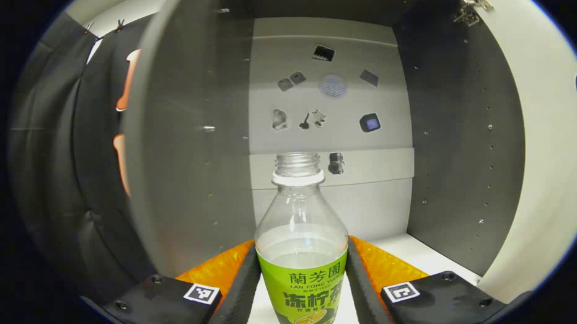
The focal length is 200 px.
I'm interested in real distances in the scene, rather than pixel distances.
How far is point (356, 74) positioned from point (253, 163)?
0.320 m

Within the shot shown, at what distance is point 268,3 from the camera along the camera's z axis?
0.998ft

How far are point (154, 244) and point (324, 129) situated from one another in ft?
1.205

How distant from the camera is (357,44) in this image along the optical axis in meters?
0.386

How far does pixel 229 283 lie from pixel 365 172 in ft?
1.221

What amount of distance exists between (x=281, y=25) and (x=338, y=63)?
0.184 m

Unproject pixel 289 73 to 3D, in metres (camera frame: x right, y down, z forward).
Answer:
(0.000, -0.216, 0.389)

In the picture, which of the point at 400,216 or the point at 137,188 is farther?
the point at 400,216

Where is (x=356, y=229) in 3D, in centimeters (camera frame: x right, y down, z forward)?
(15.1, 17.6, 40.8)

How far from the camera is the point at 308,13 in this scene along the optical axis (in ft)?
1.178

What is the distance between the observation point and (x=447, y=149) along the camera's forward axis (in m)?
0.279

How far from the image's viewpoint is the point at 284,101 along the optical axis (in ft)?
1.285

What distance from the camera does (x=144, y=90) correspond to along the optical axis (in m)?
0.090

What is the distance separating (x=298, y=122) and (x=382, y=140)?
19.1 centimetres

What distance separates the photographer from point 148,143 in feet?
0.333

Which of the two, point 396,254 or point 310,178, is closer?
point 310,178

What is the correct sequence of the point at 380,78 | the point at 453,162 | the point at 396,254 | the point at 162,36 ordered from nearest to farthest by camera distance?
the point at 162,36 < the point at 453,162 < the point at 396,254 < the point at 380,78

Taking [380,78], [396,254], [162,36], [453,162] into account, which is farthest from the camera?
[380,78]

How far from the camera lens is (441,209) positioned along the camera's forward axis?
0.290m

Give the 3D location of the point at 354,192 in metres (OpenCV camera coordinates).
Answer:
(0.138, 0.076, 0.400)

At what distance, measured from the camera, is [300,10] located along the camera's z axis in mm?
343

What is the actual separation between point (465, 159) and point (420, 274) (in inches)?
11.17
